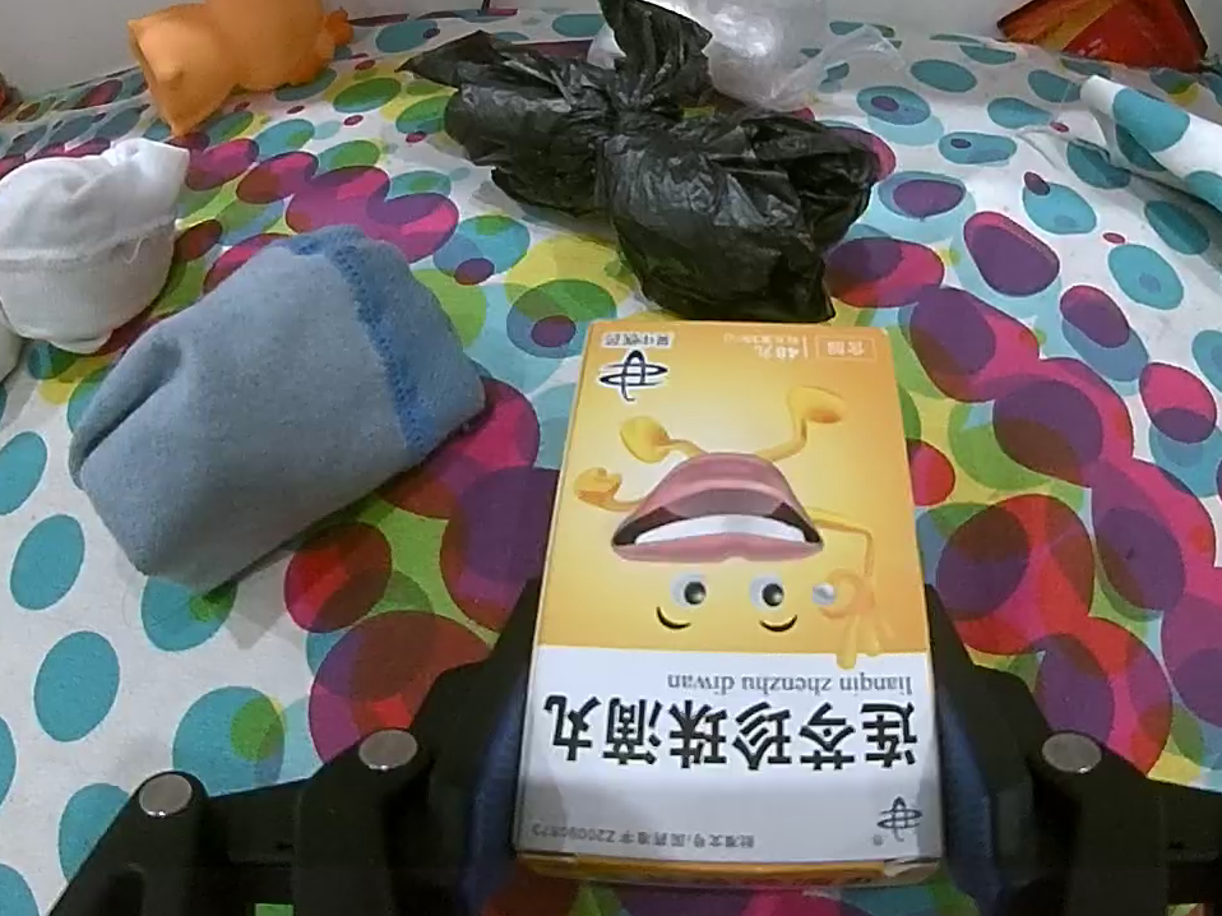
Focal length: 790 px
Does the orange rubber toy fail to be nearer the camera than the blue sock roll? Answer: yes
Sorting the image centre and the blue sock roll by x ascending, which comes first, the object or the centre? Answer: the object
